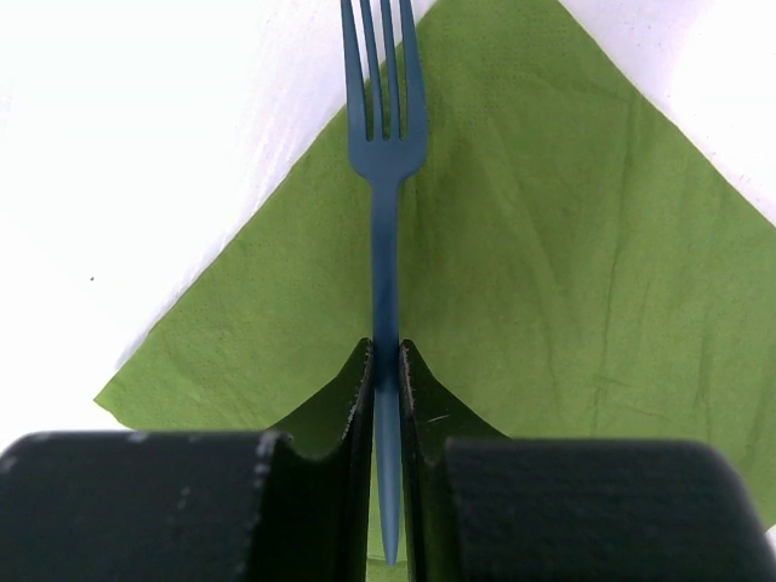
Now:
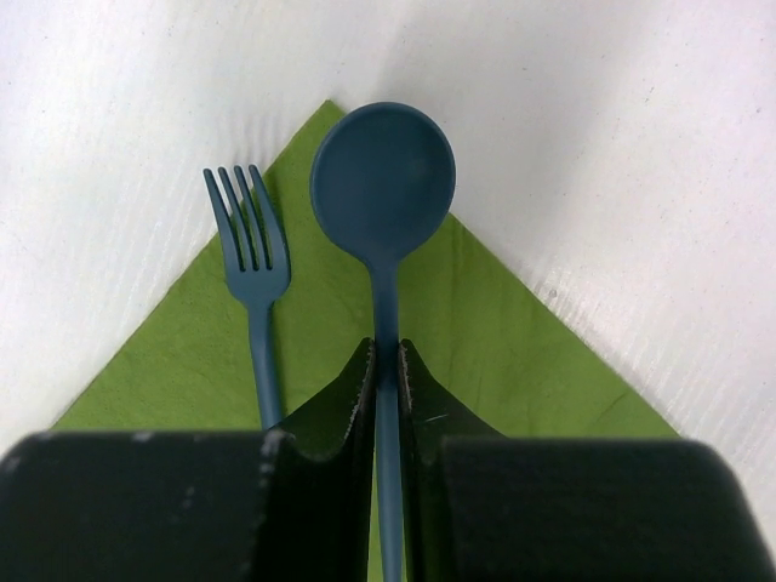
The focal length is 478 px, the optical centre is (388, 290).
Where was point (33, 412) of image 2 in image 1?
[136, 309]
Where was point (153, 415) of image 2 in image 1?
[266, 313]
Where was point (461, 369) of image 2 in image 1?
[627, 267]
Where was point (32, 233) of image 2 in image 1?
[141, 104]
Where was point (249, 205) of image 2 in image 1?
[390, 64]
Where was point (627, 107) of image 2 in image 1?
out of view
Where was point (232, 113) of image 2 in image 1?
out of view
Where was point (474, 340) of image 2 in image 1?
[646, 232]
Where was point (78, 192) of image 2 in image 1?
[193, 55]
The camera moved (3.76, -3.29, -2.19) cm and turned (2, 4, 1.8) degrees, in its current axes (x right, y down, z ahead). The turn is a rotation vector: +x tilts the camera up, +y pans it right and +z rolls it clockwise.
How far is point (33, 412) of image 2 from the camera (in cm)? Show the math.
Same point in image 1: (136, 309)
Lens distortion: small
Corrected for the turn = (136, 309) rotated by (-2, -4, -1.8) degrees = (92, 336)
Disparity in y = 336 - 412 = -76 px
Pixels from centre = 336 - 290 = 46 px
Depth = (focal length * move down - pixels from centre * move ahead) / disparity = (478 * (-3.29) - 46 * (-2.19)) / (-76) = (-1572.62 - (-100.74)) / (-76) = -1471.88 / (-76) = 19.4 cm
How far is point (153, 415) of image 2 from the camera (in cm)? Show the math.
Same point in image 1: (266, 313)
Lens distortion: small
Corrected for the turn = (266, 313) rotated by (-2, -4, -1.8) degrees = (230, 335)
Disparity in y = 335 - 415 = -80 px
Pixels from centre = 335 - 290 = 45 px
Depth = (focal length * move down - pixels from centre * move ahead) / disparity = (478 * (-3.29) - 45 * (-2.19)) / (-80) = (-1572.62 - (-98.55)) / (-80) = -1474.07 / (-80) = 18.4 cm
